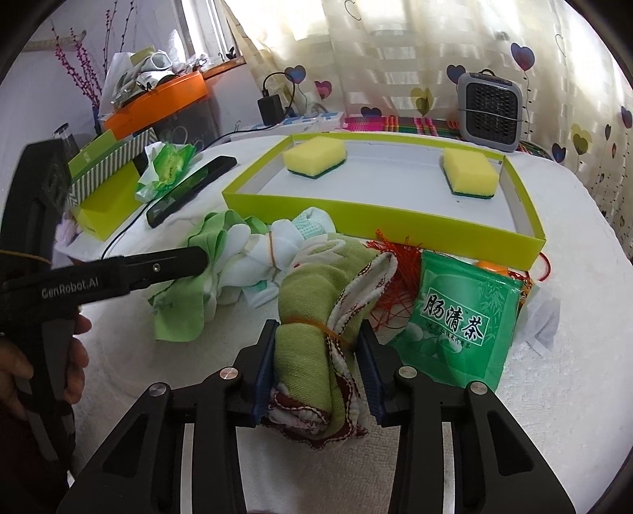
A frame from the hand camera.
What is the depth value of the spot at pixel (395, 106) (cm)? 43.1 centimetres
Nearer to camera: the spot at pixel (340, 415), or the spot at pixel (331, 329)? the spot at pixel (340, 415)
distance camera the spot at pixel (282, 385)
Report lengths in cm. 8.7 centimetres
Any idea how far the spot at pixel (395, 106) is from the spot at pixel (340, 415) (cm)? 56.2 centimetres
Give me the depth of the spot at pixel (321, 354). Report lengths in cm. 9.5 centimetres
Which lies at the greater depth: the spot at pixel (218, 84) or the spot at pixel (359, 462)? the spot at pixel (218, 84)
